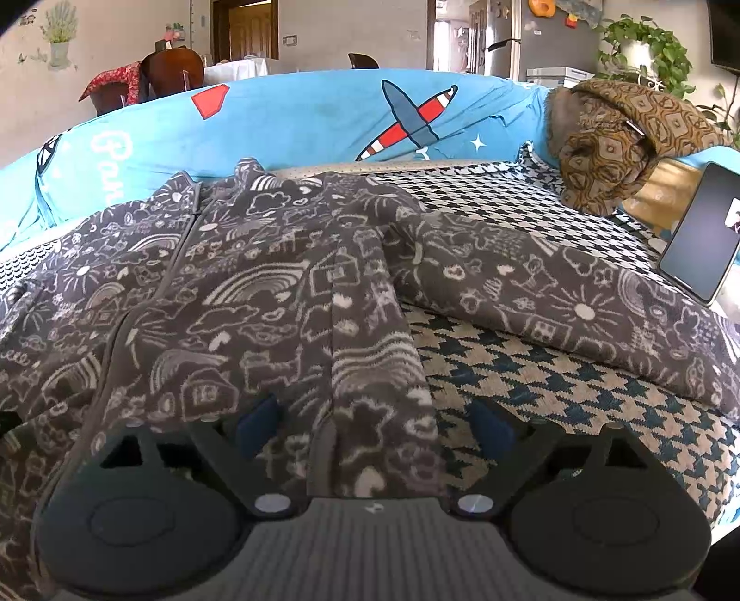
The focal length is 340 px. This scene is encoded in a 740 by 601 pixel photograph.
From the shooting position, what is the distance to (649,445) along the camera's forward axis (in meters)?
0.125

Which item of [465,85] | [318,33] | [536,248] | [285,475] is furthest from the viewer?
[318,33]

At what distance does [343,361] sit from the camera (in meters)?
0.151

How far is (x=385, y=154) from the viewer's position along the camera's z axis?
0.472 meters

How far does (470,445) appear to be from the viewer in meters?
0.139

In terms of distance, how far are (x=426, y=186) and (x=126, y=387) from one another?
1.250 feet

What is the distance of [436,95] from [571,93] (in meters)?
0.219

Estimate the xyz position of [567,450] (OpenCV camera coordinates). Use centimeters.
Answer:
(4.9, 3.3, 7.2)

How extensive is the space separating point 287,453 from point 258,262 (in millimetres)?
163

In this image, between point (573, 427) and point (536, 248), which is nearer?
point (573, 427)

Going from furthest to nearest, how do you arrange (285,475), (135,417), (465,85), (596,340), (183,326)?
(465,85)
(183,326)
(596,340)
(135,417)
(285,475)

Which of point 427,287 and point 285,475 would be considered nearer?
point 285,475

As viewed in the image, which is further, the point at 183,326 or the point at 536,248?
the point at 536,248

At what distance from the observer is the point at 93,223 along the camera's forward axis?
29.9cm

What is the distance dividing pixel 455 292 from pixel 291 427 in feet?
0.393

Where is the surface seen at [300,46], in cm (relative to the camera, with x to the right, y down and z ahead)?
(-82.0, -309.3, 292.1)

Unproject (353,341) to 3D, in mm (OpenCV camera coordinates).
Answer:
(-9, 10, 162)

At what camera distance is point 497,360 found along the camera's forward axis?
0.582 feet

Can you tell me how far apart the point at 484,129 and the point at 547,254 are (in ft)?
1.219

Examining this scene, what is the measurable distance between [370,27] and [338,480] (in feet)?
13.958

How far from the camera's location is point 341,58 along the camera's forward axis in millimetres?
3016

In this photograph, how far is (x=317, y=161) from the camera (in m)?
0.457

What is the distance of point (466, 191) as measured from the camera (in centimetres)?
38.8
